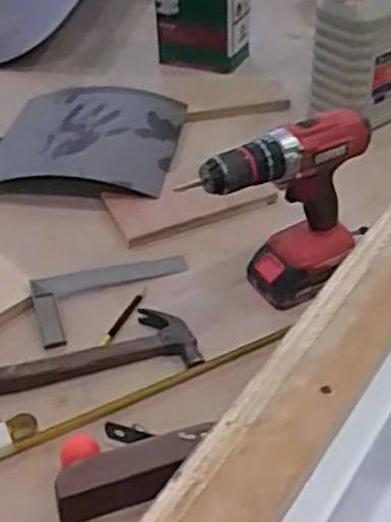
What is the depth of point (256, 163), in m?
0.767
